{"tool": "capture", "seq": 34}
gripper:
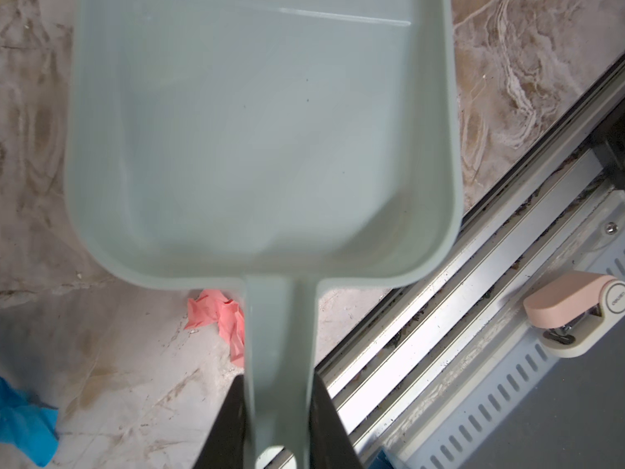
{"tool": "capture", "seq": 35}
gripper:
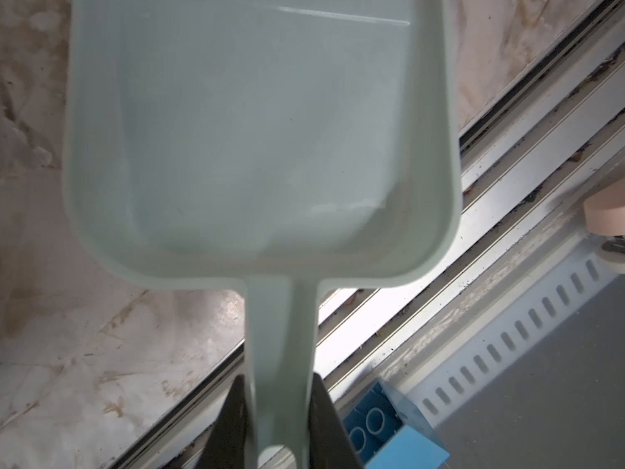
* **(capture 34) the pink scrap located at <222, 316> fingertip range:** 3.8 inches
